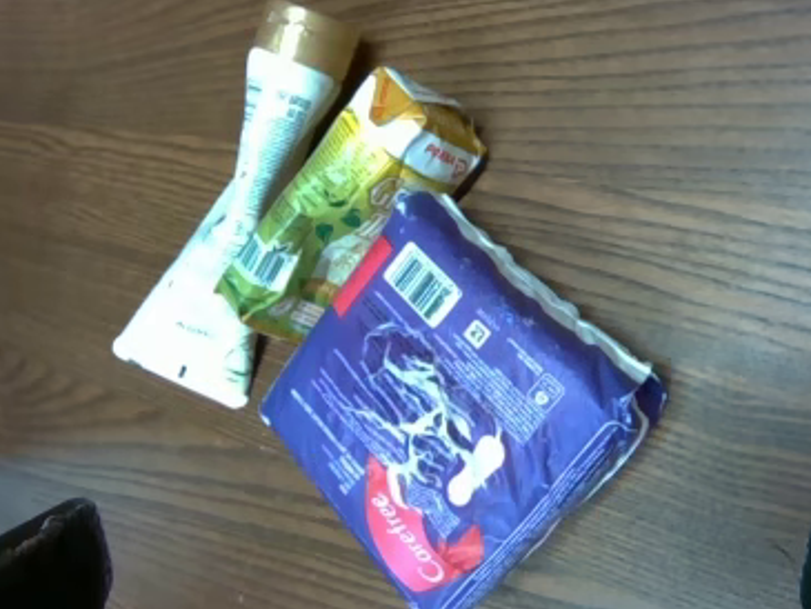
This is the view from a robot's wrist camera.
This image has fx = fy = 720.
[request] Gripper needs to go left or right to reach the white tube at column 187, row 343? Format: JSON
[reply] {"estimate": "left"}
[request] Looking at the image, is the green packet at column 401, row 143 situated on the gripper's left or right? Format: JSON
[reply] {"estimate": "left"}
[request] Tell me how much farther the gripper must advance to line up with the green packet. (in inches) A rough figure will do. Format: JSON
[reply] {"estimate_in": 9}
